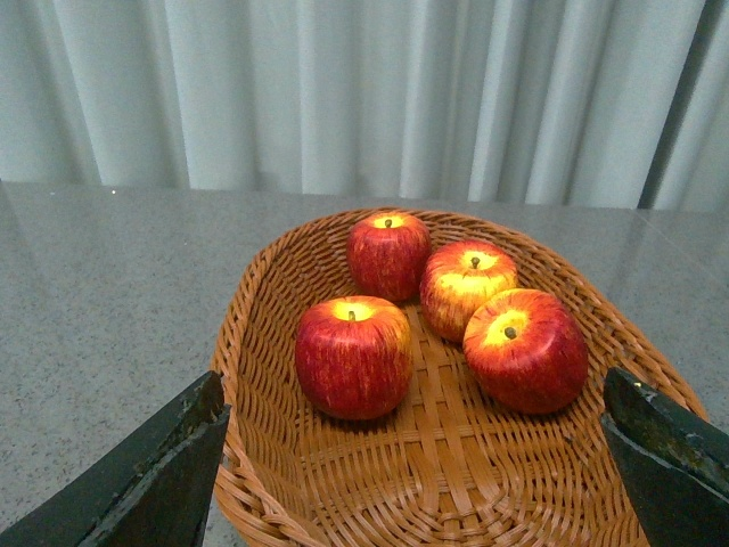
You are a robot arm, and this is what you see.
Prompt: Report the horizontal and vertical correction that brings the gripper in line with the woven wicker basket near (453,470). Measure in centimeters.
Response: 4.0 cm to the right, then 14.2 cm down

Prompt: fingers to the red-yellow apple near (469,270) how far
Measure in centimeters.
Response: Around 22.2 cm

Prompt: How much approach distance remains between the fingertips and the woven wicker basket near (453,470)? Measure in centimeters.
Response: Around 8.3 cm

